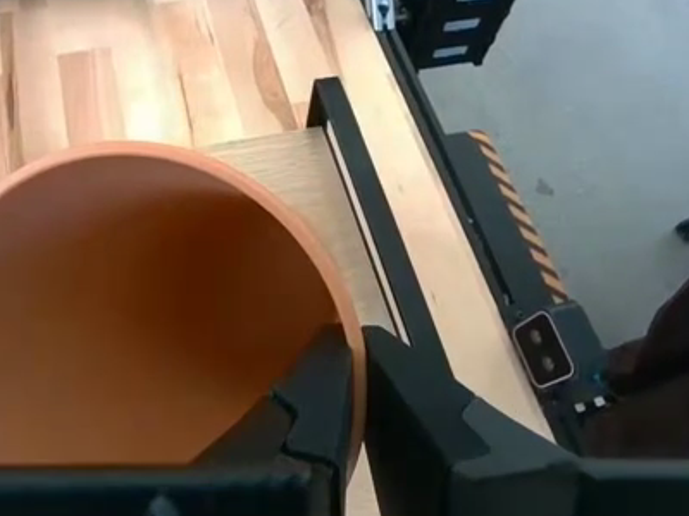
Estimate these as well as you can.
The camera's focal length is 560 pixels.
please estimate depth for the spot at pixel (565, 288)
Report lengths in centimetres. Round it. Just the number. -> 143
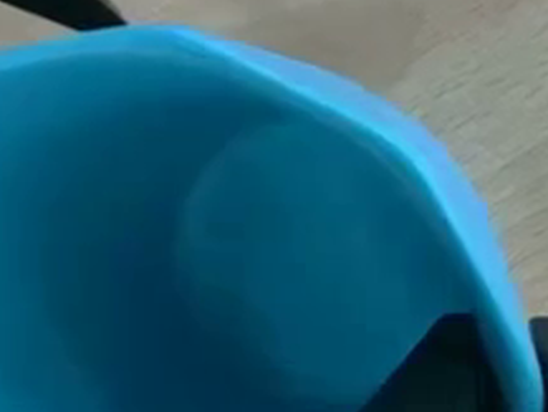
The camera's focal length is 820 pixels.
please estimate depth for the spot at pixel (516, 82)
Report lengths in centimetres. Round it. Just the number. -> 17
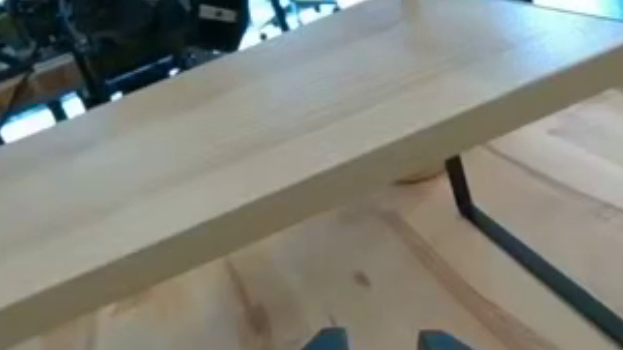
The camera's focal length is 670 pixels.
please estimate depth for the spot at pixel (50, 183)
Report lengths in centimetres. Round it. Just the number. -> 26
